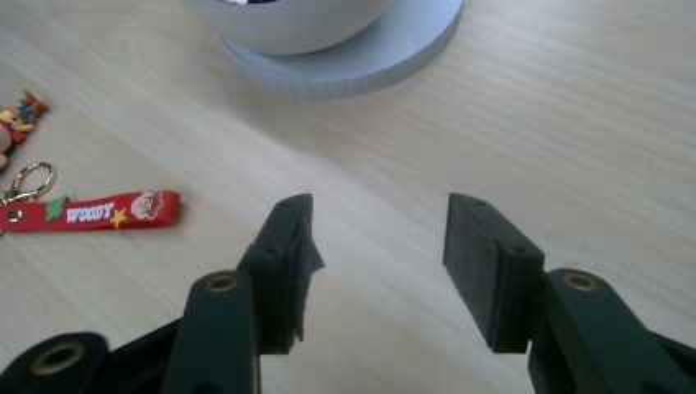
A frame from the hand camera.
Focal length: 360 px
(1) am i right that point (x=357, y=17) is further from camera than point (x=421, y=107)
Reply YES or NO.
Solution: NO
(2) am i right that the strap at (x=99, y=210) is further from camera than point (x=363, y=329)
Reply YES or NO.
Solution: YES
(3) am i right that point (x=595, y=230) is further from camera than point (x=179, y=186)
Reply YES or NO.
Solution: NO
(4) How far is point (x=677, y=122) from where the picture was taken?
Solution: roughly 17.9 centimetres
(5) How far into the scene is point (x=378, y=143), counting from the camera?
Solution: roughly 19.3 centimetres
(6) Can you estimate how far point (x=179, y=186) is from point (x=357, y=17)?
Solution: roughly 12.9 centimetres
